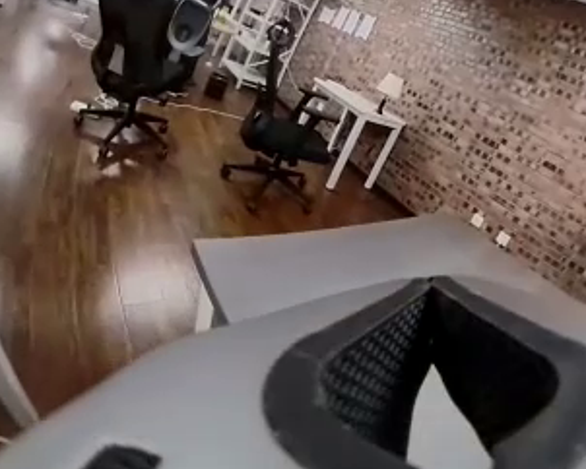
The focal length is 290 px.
How far into the scene is the surface at (x=162, y=78), counting from the camera (feet)? Round it.
5ft

How far into the scene is the surface at (x=528, y=107), counting from the camera (feet)? Round it.
5ft

How far into the scene is the surface at (x=431, y=156), counting from the camera (feet)? Round it.
7ft

